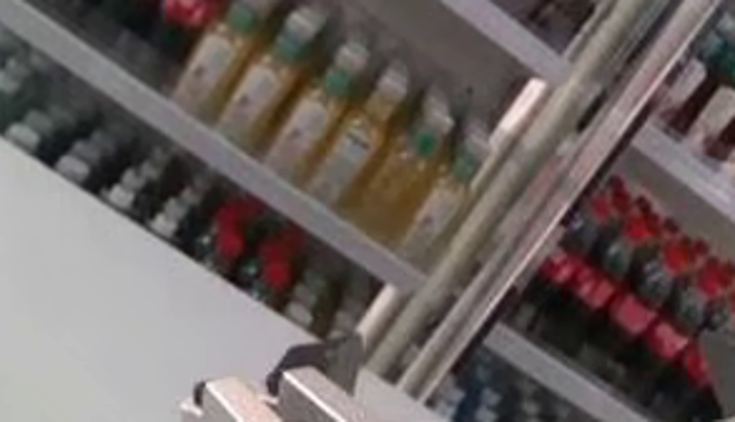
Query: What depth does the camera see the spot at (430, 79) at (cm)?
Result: 131.5 cm
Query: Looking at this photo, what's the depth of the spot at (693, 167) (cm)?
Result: 110.2 cm
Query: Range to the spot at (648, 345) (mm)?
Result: 1181 mm
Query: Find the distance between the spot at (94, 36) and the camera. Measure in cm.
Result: 109.0 cm
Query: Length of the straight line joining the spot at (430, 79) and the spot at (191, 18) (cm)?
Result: 40.2 cm
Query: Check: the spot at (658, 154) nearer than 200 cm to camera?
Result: yes
